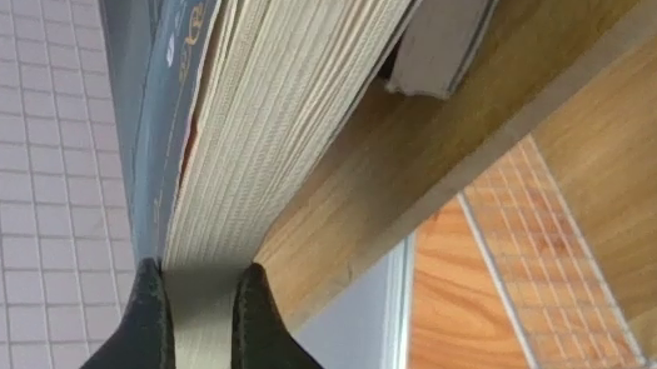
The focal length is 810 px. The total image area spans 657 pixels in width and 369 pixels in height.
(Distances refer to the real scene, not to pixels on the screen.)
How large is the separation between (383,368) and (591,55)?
0.44 m

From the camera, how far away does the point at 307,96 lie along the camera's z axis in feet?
0.37

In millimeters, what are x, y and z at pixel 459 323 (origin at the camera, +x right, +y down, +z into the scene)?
(78, 85, 514)

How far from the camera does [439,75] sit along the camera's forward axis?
0.546 feet

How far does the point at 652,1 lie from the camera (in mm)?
138

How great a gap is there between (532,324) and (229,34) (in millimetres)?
396

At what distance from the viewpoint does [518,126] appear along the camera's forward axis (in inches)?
6.42

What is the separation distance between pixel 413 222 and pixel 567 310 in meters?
0.29

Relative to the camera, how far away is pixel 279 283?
8.92 inches

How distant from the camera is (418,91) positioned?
0.547 ft

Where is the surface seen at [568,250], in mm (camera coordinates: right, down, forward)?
(122, 34, 442)

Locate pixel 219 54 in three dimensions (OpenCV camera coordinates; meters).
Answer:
(-0.015, -0.017, 0.105)

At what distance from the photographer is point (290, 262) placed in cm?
22.2

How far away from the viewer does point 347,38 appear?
108 millimetres

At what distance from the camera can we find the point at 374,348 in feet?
1.83
